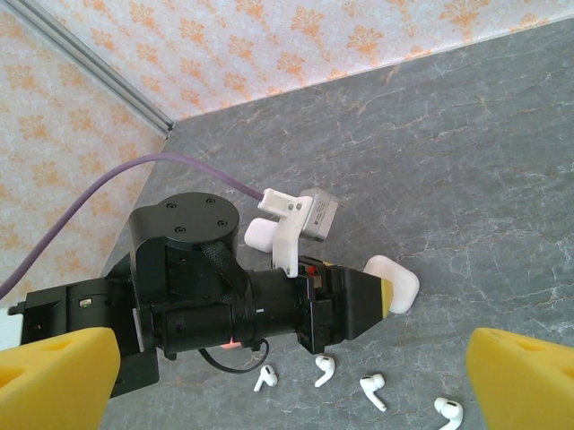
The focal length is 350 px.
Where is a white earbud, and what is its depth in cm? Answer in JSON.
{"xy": [373, 382], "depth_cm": 32.8}
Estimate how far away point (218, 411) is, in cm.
41.2
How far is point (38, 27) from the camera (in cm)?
68.7
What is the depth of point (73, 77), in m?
0.752
